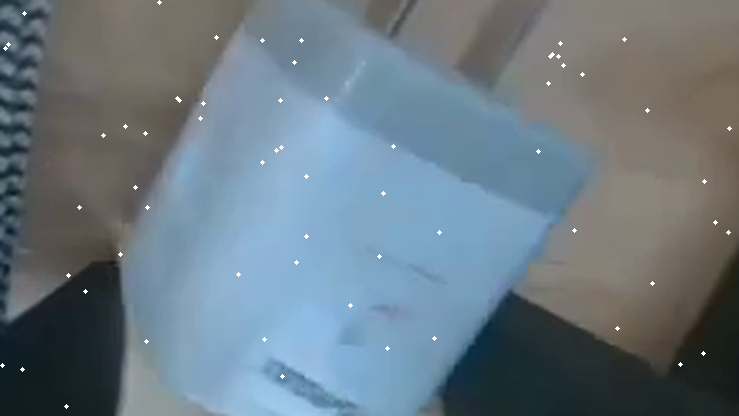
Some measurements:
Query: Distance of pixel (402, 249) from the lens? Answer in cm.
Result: 7.7 centimeters.
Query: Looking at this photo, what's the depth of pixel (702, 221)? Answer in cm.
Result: 13.7 centimeters.
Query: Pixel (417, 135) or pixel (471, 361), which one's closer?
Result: Pixel (417, 135).
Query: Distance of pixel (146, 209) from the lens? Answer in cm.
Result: 8.8 centimeters.
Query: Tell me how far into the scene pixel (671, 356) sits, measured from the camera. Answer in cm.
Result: 15.2 centimeters.
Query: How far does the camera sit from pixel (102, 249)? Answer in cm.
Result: 9.2 centimeters.
